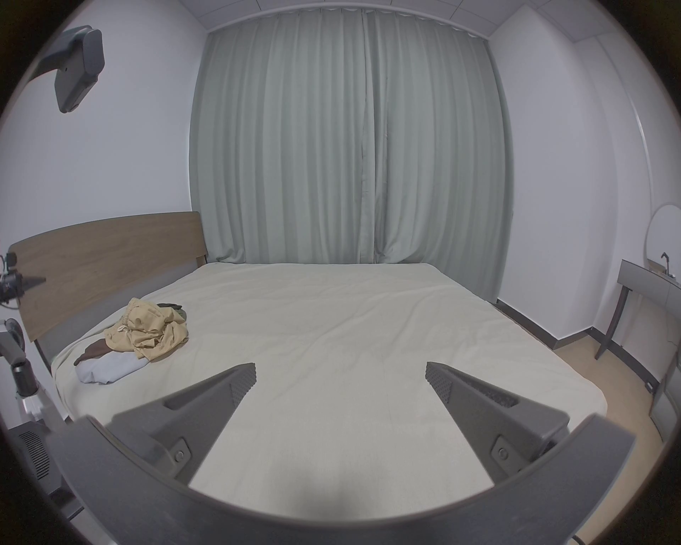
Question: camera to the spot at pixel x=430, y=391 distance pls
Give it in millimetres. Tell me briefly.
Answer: Relative to the camera, the spot at pixel x=430, y=391 sits at a depth of 353 mm.

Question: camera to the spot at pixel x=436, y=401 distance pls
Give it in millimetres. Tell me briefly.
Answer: Relative to the camera, the spot at pixel x=436, y=401 sits at a depth of 326 mm.

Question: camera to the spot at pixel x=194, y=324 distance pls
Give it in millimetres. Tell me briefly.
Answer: Relative to the camera, the spot at pixel x=194, y=324 sits at a depth of 599 mm.

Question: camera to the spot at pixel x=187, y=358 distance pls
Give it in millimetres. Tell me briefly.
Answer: Relative to the camera, the spot at pixel x=187, y=358 sits at a depth of 432 mm.

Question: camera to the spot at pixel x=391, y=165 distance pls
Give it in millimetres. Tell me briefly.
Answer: Relative to the camera, the spot at pixel x=391, y=165 sits at a depth of 1241 mm.

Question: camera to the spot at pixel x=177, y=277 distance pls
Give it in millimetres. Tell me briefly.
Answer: Relative to the camera, the spot at pixel x=177, y=277 sits at a depth of 1113 mm.

